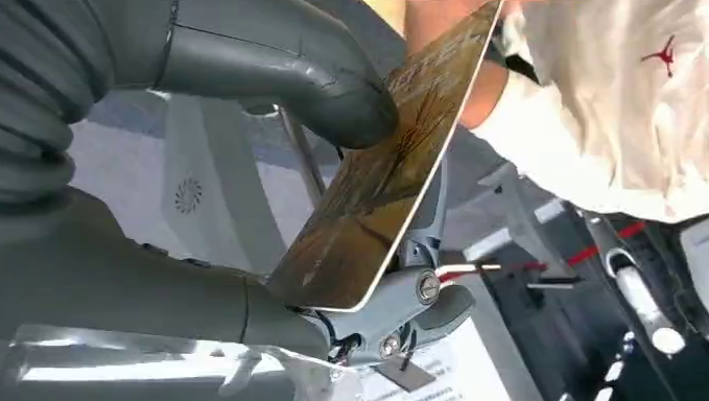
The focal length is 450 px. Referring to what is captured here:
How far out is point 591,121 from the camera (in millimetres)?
651

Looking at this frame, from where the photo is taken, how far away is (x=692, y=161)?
1.921 feet

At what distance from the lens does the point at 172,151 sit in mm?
1256

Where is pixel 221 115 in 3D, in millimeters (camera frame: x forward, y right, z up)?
(1319, -380, 247)

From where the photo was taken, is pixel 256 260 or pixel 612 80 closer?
pixel 612 80

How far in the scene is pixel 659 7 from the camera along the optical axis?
597 millimetres

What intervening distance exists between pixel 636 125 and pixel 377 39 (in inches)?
52.58

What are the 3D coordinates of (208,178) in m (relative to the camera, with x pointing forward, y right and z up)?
(1.166, -0.369, 0.058)

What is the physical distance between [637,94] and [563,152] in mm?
127

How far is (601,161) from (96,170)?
69.83 inches

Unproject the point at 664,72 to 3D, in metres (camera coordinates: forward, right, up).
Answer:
(0.577, 0.419, 0.173)

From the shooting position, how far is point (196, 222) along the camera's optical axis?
3.762 ft

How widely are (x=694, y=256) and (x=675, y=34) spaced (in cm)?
105.8

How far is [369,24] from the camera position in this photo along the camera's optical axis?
1705mm

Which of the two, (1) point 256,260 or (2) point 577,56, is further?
(1) point 256,260

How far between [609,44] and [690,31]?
0.102 metres

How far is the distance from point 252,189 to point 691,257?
1.343m

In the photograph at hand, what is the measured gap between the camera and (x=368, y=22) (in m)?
1.688

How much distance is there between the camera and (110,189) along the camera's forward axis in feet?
6.283

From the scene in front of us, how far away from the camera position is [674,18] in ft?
1.906
